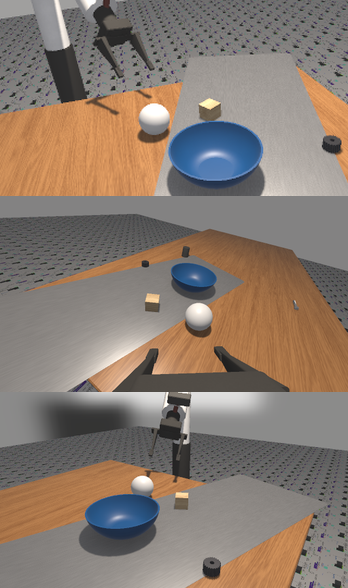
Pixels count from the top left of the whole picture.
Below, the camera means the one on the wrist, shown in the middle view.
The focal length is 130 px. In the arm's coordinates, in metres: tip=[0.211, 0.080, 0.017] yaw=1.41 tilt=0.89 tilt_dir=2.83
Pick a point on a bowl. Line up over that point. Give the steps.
Bowl: at (193, 277)
Where the gripper would land if lowered straight down: (176, 374)
Gap right in the picture ~ 0.066 m
Gap up in the picture ~ 0.292 m
Picture right, in the arm's axes = (cos(yaw), sin(yaw)) = (cos(1.41), sin(1.41)) = (0.160, 0.987)
Picture up, in the arm's axes = (-sin(yaw), cos(yaw)) = (-0.987, 0.160)
Move = gap right * picture right + gap up * picture up = 0.066 * (0.160, 0.987) + 0.292 * (-0.987, 0.160) = (-0.278, 0.112) m
Target = tip + move = (0.211, 0.080) + (-0.278, 0.112) = (-0.067, 0.192) m
Length of the move = sqrt((-0.278)**2 + 0.112**2) = 0.300 m
Lined up to begin with (within 0.02 m)? 0.300 >= 0.02, so no
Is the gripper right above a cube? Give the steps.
Cube: at (151, 302)
Where the gripper would land if lowered straight down: (176, 374)
Gap right in the picture ~ -0.055 m
Gap up in the picture ~ 0.129 m
Picture right, in the arm's axes = (cos(yaw), sin(yaw)) = (cos(1.41), sin(1.41)) = (0.160, 0.987)
Picture up, in the arm's axes = (-sin(yaw), cos(yaw)) = (-0.987, 0.160)
Move = gap right * picture right + gap up * picture up = -0.055 * (0.160, 0.987) + 0.129 * (-0.987, 0.160) = (-0.136, -0.034) m
Target = tip + move = (0.211, 0.080) + (-0.136, -0.034) = (0.075, 0.046) m
Length of the move = sqrt((-0.136)**2 + (-0.034)**2) = 0.140 m
Lined up (within 0.02 m)? 0.140 >= 0.02, so no
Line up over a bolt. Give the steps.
Bolt: at (295, 305)
Where the gripper would land if lowered straight down: (176, 374)
Gap right in the picture ~ 0.373 m
Gap up in the picture ~ 0.196 m
Picture right, in the arm's axes = (cos(yaw), sin(yaw)) = (cos(1.41), sin(1.41)) = (0.160, 0.987)
Picture up, in the arm's axes = (-sin(yaw), cos(yaw)) = (-0.987, 0.160)
Move = gap right * picture right + gap up * picture up = 0.373 * (0.160, 0.987) + 0.196 * (-0.987, 0.160) = (-0.134, 0.400) m
Target = tip + move = (0.211, 0.080) + (-0.134, 0.400) = (0.077, 0.480) m
Length of the move = sqrt((-0.134)**2 + 0.400**2) = 0.422 m
Lined up to begin with (within 0.02 m)? 0.422 >= 0.02, so no
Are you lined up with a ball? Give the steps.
Ball: at (198, 316)
Where the gripper would land if lowered straight down: (176, 374)
Gap right in the picture ~ 0.038 m
Gap up in the picture ~ 0.081 m
Picture right, in the arm's axes = (cos(yaw), sin(yaw)) = (cos(1.41), sin(1.41)) = (0.160, 0.987)
Picture up, in the arm's axes = (-sin(yaw), cos(yaw)) = (-0.987, 0.160)
Move = gap right * picture right + gap up * picture up = 0.038 * (0.160, 0.987) + 0.081 * (-0.987, 0.160) = (-0.074, 0.050) m
Target = tip + move = (0.211, 0.080) + (-0.074, 0.050) = (0.137, 0.130) m
Length of the move = sqrt((-0.074)**2 + 0.050**2) = 0.089 m
Lined up (within 0.02 m)? 0.089 >= 0.02, so no
